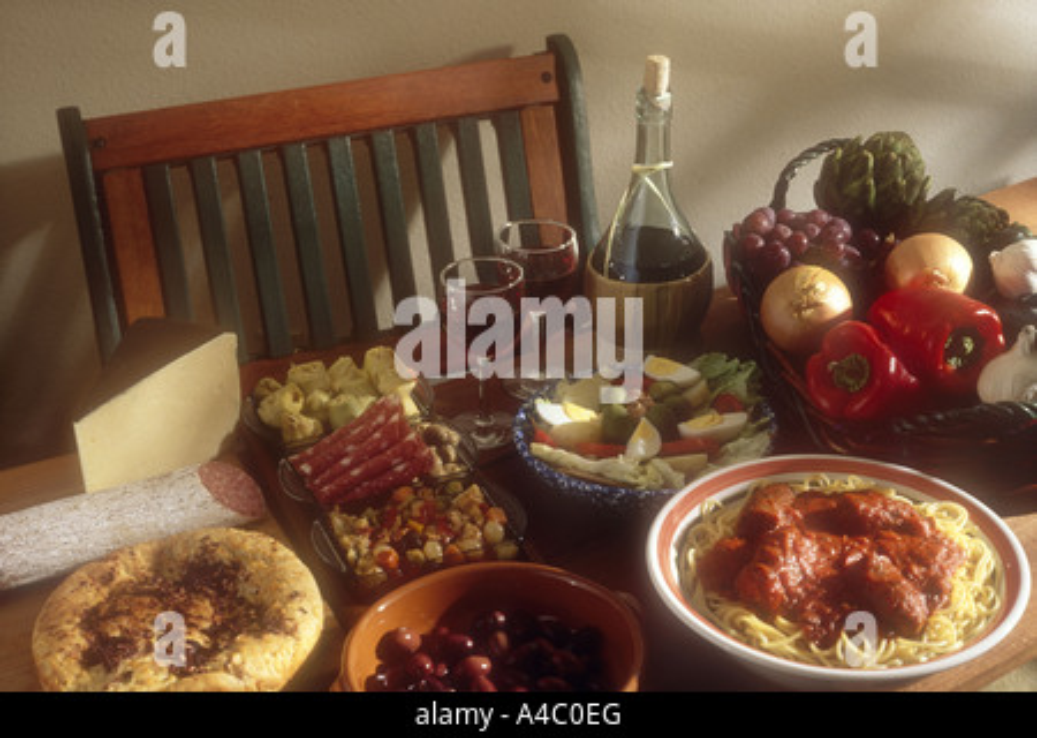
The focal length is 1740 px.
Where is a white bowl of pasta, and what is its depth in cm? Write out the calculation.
Pixel: (837, 570)
Endpoints: (648, 547), (1026, 589)
Span in pixels = √((1026 - 648)² + (589 - 547)²) = 380 px
Physical span ≈ 28.8 cm
Depth = focal length × physical span / span in pixels = 1740 × 28.8 / 380 = 131.9 cm
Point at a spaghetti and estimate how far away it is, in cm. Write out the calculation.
Pixel: (839, 635)
Endpoints: (683, 577), (998, 593)
Span in pixels = √((998 - 683)² + (593 - 577)²) = 315 px
Physical span ≈ 23.4 cm
Depth = focal length × physical span / span in pixels = 1740 × 23.4 / 315 = 129.3 cm
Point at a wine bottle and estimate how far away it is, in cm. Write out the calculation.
Pixel: (653, 236)
Endpoints: (648, 58), (657, 351)
Span in pixels = √((657 - 648)² + (351 - 58)²) = 293 px
Physical span ≈ 28.2 cm
Depth = focal length × physical span / span in pixels = 1740 × 28.2 / 293 = 167.5 cm
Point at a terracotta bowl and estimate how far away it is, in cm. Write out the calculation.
Pixel: (496, 593)
Endpoints: (360, 616), (632, 612)
Span in pixels = √((632 - 360)² + (616 - 612)²) = 272 px
Physical span ≈ 20.2 cm
Depth = focal length × physical span / span in pixels = 1740 × 20.2 / 272 = 129.2 cm
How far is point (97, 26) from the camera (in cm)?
190.7
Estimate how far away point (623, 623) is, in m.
1.264
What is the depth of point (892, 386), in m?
1.521
